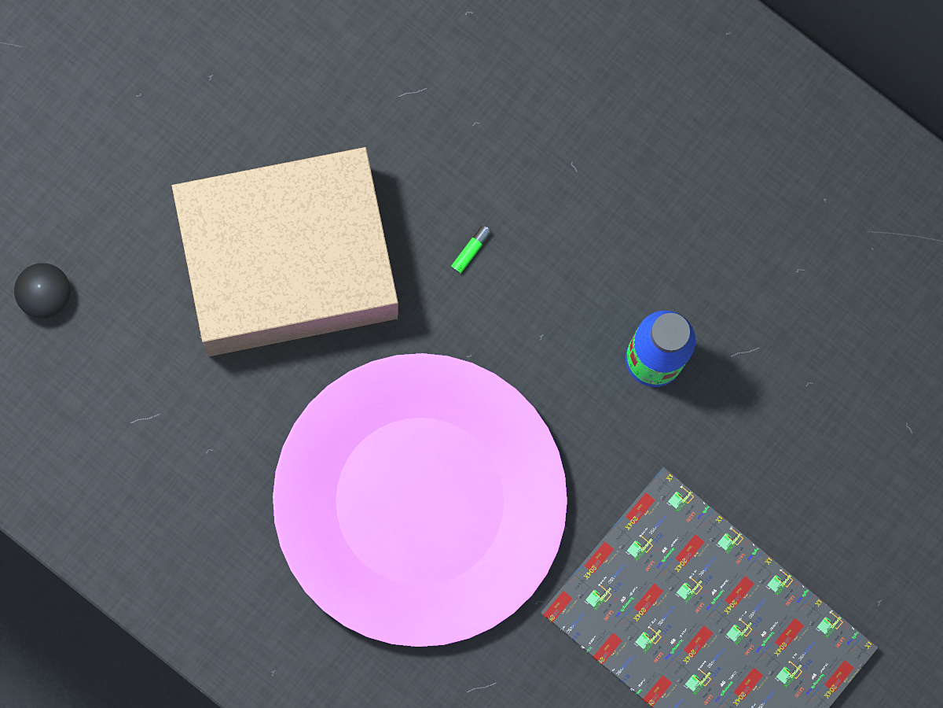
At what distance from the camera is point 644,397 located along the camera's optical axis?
2.364 meters

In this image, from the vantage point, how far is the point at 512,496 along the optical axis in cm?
234.1

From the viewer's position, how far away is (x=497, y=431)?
2.346m

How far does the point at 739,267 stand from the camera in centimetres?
238.3

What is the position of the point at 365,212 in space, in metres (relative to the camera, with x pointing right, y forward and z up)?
(-0.086, 2.300, 0.116)

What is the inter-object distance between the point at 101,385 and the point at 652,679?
1.698ft

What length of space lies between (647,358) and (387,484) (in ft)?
0.812

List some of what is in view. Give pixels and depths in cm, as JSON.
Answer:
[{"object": "book", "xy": [703, 613], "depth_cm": 232.5}, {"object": "plate", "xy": [420, 499], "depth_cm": 234.0}]

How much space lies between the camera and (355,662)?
2.322 m

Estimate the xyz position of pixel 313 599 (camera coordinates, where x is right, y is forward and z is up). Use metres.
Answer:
(-0.129, 2.307, -0.201)

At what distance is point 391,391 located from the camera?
2.345m

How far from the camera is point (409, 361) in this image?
7.681 feet

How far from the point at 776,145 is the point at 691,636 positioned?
42.4 cm

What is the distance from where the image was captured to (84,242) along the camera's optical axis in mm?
2369

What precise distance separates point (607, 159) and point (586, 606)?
1.246 feet
